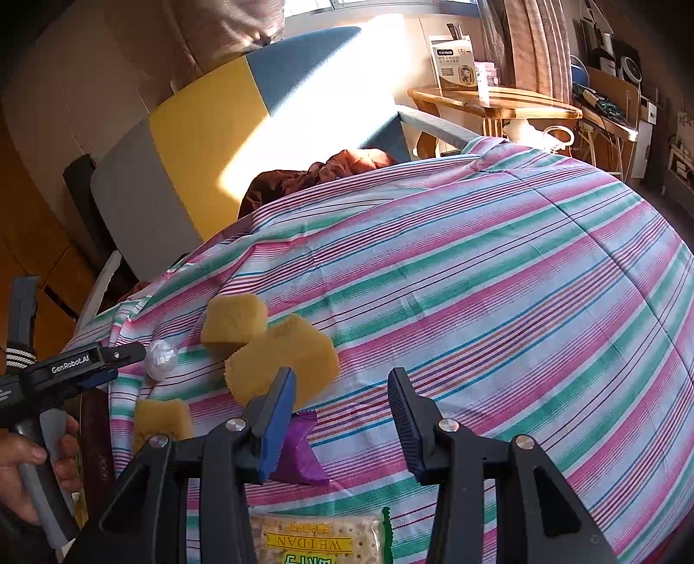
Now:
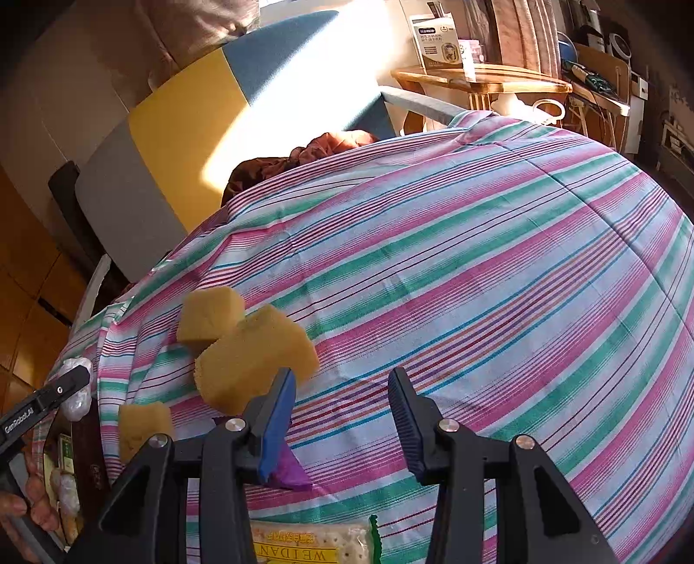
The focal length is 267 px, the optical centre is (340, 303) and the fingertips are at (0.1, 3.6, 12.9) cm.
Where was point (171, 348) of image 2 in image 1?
[192, 349]
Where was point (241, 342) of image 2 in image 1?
[272, 347]
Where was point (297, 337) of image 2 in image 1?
[322, 345]
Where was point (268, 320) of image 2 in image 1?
[295, 328]
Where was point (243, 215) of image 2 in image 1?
[268, 227]
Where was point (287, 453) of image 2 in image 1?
[306, 451]
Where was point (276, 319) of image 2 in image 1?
[303, 328]
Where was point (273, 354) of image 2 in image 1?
[297, 359]
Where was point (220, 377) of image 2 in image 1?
[251, 378]
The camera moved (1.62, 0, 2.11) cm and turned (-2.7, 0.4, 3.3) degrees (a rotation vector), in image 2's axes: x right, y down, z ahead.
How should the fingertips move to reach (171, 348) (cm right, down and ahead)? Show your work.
Match in image 1: (192, 349)
Lens distortion: too large to triangulate
Depth ≈ 24.5 cm
Right of the camera ≈ -18.4 cm
Down from the camera ≈ 4.9 cm
Offset = (right, down, depth) - fingertips = (-18.4, 4.9, 24.5) - (0.1, 3.6, 12.9) = (-18.5, 1.3, 11.6) cm
Between the fingers? no
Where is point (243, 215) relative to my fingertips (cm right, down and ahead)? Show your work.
Match in image 1: (268, 227)
Lens distortion: too large to triangulate
Depth ≈ 28.4 cm
Right of the camera ≈ -11.3 cm
Down from the camera ≈ -10.3 cm
Offset = (right, down, depth) - fingertips = (-11.3, -10.3, 28.4) - (0.1, 3.6, 12.9) = (-11.4, -13.9, 15.5) cm
Between the fingers? no
